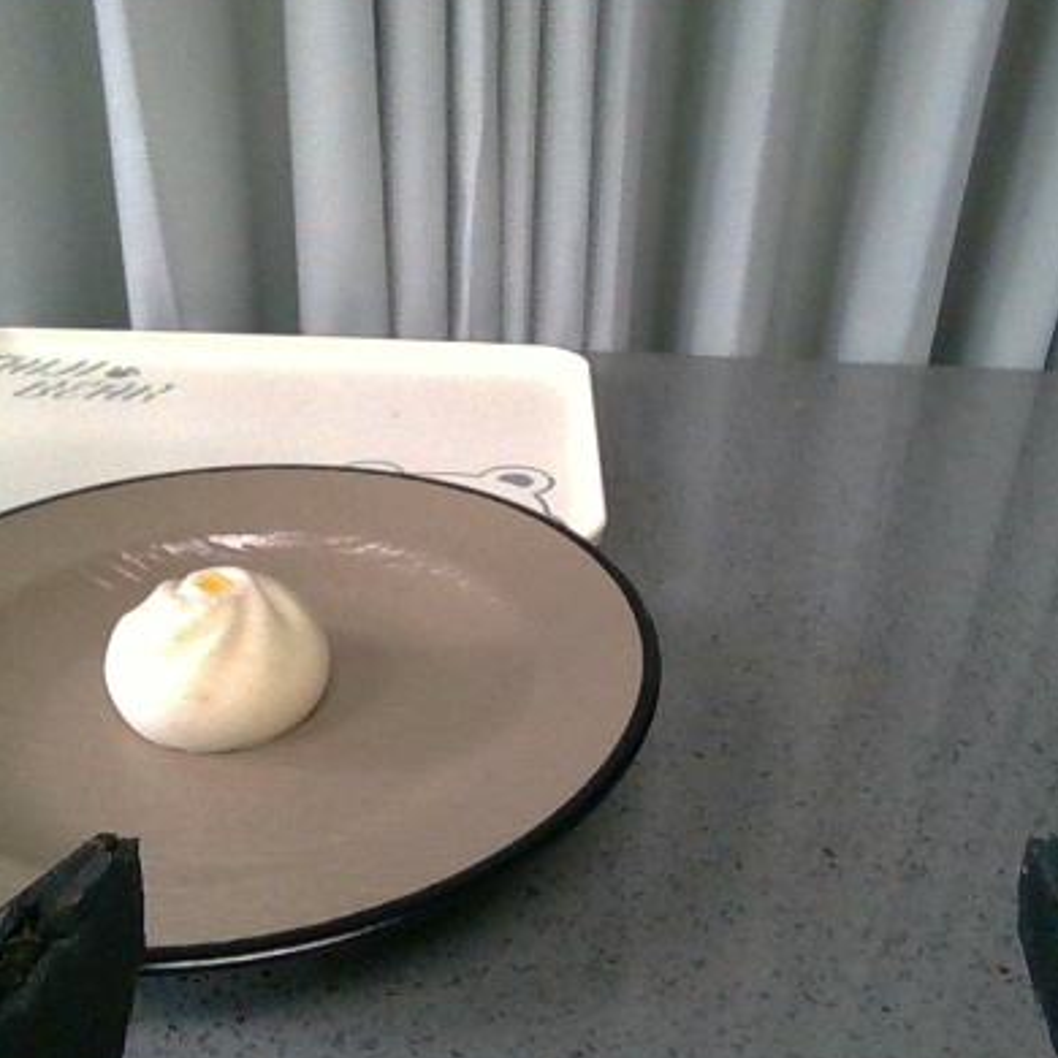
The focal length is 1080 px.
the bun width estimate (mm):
59
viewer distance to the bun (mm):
269
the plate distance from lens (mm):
287
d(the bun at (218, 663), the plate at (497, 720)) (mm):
74
